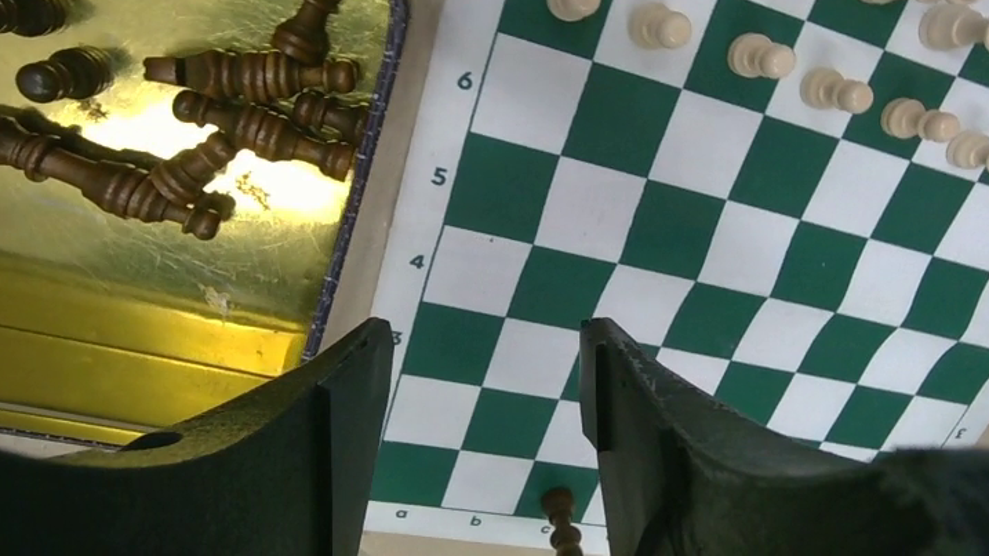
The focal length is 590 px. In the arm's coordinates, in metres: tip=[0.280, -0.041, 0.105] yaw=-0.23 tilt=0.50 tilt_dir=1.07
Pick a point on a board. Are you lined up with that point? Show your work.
Board: pixel (846, 279)
Where the gripper would land: (470, 215)
Offset right in the picture: about 0.170 m
Offset up in the picture: about -0.037 m
Picture right, in the arm's axes = (cos(yaw), sin(yaw)) = (cos(-0.23), sin(-0.23)) = (0.974, -0.228)
Picture up, in the arm's axes = (-sin(yaw), cos(yaw)) = (0.228, 0.974)
Move = offset right * picture right + offset up * picture up = 0.170 * (0.974, -0.228) + (-0.037) * (0.228, 0.974) = (0.157, -0.075) m
New position = tip + move = (0.280, -0.041) + (0.157, -0.075) = (0.437, -0.116) m
Distance to move = sqrt(0.157^2 + (-0.075)^2) = 0.174 m
Lined up (within 0.02 m)? 0.174 >= 0.02, so no
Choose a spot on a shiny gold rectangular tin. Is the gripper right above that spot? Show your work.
Shiny gold rectangular tin: pixel (112, 322)
Where the gripper would land: (470, 215)
Offset right in the picture: about -0.139 m
Offset up in the picture: about -0.038 m
Picture right, in the arm's axes = (cos(yaw), sin(yaw)) = (cos(-0.23), sin(-0.23)) = (0.974, -0.228)
Picture up, in the arm's axes = (-sin(yaw), cos(yaw)) = (0.228, 0.974)
Move = offset right * picture right + offset up * picture up = -0.139 * (0.974, -0.228) + (-0.038) * (0.228, 0.974) = (-0.144, -0.005) m
New position = tip + move = (0.280, -0.041) + (-0.144, -0.005) = (0.136, -0.046) m
Distance to move = sqrt((-0.144)^2 + (-0.005)^2) = 0.144 m
Lined up (within 0.02 m)? 0.144 >= 0.02, so no
